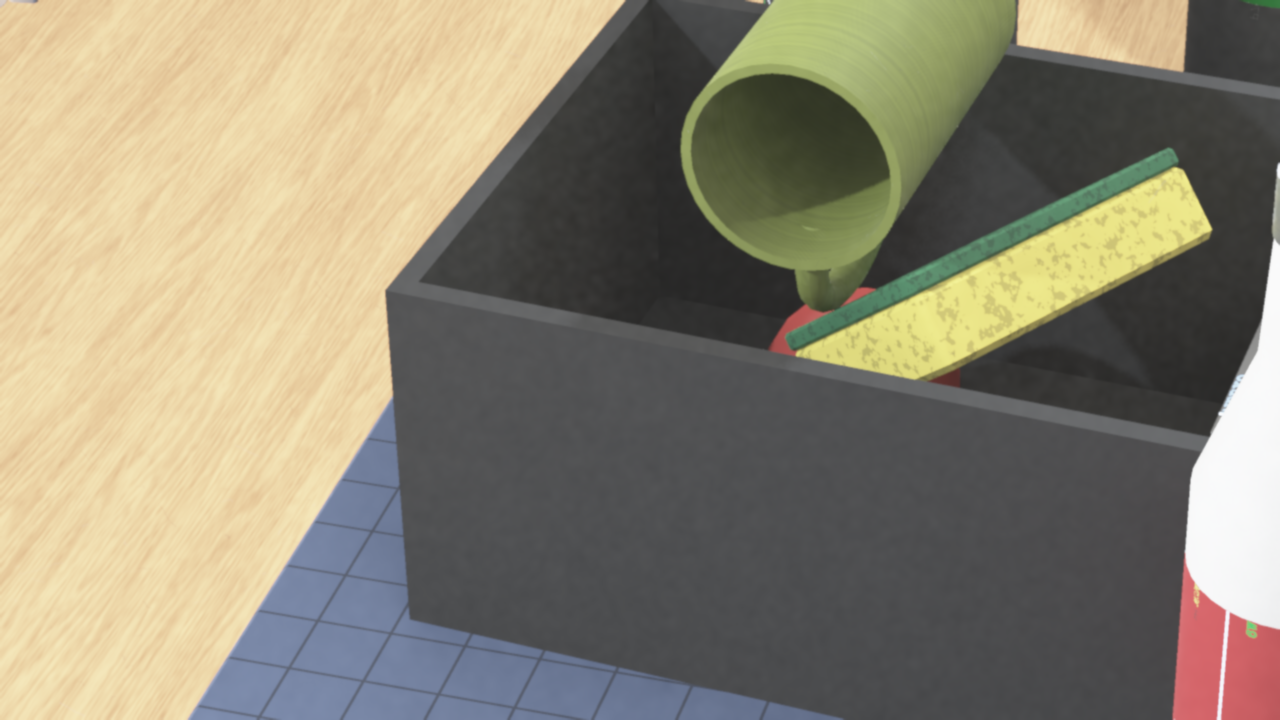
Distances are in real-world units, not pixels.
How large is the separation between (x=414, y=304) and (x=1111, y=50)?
2168 mm

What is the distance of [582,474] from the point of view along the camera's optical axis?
1.046 metres

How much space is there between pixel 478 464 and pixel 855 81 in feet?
0.532

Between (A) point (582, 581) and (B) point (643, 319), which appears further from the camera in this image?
(B) point (643, 319)

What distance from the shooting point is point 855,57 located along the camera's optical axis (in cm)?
101.4

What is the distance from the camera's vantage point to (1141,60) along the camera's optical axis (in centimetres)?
311.9

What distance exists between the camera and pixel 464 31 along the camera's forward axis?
3.193 m

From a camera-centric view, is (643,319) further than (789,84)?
Yes

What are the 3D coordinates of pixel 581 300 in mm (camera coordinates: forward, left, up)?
(1174, 19, 19)

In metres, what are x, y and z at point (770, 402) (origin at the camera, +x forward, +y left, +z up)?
(1.006, -0.037, -0.012)

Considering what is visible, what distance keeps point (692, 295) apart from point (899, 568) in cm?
24.3

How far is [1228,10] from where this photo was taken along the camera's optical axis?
3.938 ft

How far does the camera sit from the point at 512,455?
1052 millimetres

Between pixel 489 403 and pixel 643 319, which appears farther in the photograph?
pixel 643 319

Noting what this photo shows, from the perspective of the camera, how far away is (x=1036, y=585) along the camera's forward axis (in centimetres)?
100.5

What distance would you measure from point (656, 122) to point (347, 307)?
5.345 ft

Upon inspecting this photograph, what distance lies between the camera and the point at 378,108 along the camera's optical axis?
121.32 inches

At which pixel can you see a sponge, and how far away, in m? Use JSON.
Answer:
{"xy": [1014, 276], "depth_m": 1.050}
